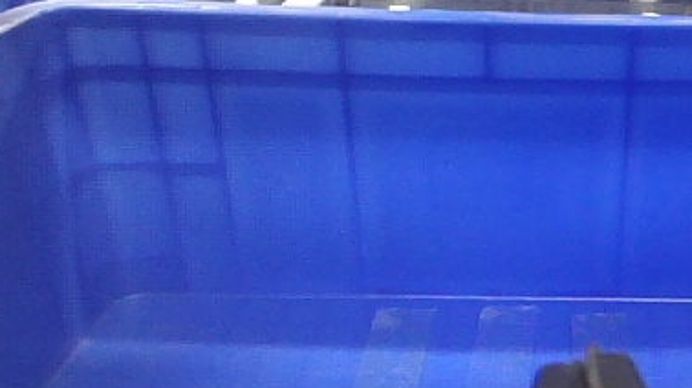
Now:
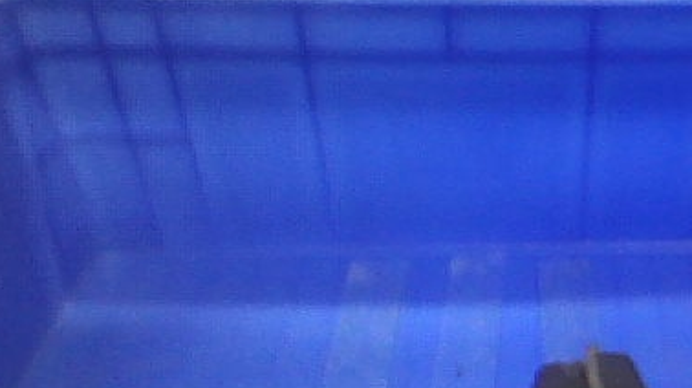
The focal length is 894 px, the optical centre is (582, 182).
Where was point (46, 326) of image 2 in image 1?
[60, 358]
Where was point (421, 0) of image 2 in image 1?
[463, 24]
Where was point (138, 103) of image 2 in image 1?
[176, 129]
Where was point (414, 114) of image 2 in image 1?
[450, 145]
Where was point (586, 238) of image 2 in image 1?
[622, 287]
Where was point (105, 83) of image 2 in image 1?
[145, 107]
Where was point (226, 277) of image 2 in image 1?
[248, 317]
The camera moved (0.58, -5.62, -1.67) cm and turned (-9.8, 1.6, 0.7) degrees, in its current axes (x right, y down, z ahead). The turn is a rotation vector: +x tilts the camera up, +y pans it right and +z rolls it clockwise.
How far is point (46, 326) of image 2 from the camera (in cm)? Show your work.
Match in image 1: (60, 358)
Lens distortion: too large to triangulate
Depth ≈ 43.1 cm
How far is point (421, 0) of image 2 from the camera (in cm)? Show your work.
Match in image 1: (463, 24)
Lens distortion: small
With the camera's turn undone = (463, 24) rotated by (9.8, -1.6, -0.7) degrees = (428, -140)
Disparity in y = -140 - 0 = -140 px
Pixels from centre = -140 - 182 = -322 px
Depth = (focal length · move down - pixels from centre · move ahead) / disparity = (894 · (-5.62) - (-322) · (-1.67)) / (-140) = (-5024.28 - 537.74) / (-140) = -5562.02 / (-140) = 39.7 cm
